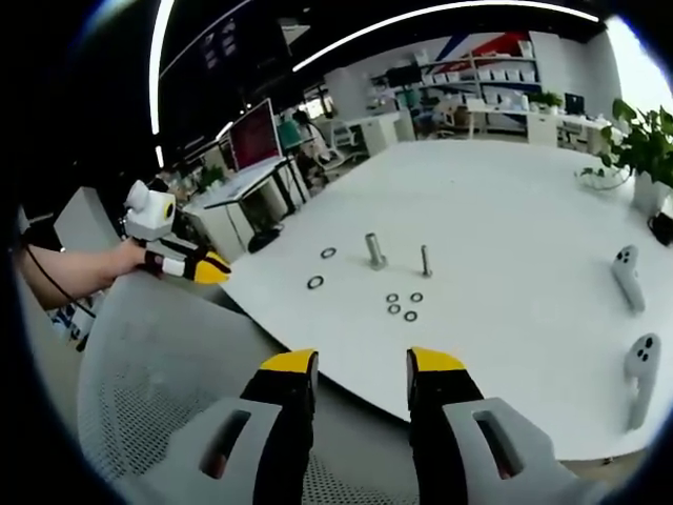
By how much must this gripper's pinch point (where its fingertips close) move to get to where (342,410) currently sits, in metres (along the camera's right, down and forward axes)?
(-0.025, 0.139, 0.095)

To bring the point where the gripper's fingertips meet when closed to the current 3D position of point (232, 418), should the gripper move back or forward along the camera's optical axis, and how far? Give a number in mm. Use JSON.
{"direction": "back", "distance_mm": 79}

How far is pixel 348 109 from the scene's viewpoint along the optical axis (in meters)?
4.702

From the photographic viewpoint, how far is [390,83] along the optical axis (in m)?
3.098

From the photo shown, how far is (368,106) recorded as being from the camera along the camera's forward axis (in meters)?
4.449

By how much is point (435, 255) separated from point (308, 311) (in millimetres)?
244

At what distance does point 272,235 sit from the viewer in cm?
63.6

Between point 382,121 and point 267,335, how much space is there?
11.390 ft

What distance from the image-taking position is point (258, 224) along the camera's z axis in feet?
7.340

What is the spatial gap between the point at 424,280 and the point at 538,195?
0.419 meters

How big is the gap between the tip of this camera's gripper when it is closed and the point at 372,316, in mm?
199

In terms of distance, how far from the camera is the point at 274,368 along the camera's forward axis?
0.082 m

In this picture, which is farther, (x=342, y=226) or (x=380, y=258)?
(x=342, y=226)

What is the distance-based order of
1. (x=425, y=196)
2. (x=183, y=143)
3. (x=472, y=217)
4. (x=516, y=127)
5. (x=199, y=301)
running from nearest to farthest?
1. (x=199, y=301)
2. (x=472, y=217)
3. (x=425, y=196)
4. (x=516, y=127)
5. (x=183, y=143)

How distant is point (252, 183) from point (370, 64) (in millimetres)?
5264

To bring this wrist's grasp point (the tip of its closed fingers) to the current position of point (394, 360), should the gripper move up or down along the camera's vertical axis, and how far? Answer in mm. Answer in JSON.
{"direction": "down", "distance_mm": 80}

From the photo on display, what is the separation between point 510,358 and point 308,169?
282.2cm

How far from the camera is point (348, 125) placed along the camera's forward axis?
3.399 m

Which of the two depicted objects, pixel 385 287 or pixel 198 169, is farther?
pixel 198 169

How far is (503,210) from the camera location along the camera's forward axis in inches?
16.26

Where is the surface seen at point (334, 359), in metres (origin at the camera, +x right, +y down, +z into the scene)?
(-0.025, 0.146, 0.281)

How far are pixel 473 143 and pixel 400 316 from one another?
0.960 m

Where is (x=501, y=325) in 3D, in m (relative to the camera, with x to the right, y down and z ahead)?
(0.194, 0.096, 0.235)

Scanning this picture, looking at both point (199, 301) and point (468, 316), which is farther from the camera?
point (199, 301)

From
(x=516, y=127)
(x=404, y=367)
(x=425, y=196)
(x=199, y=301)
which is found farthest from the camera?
(x=516, y=127)

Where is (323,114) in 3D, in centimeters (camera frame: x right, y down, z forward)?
(-76.7, -355.3, 489.4)

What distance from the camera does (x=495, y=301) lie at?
0.265 meters
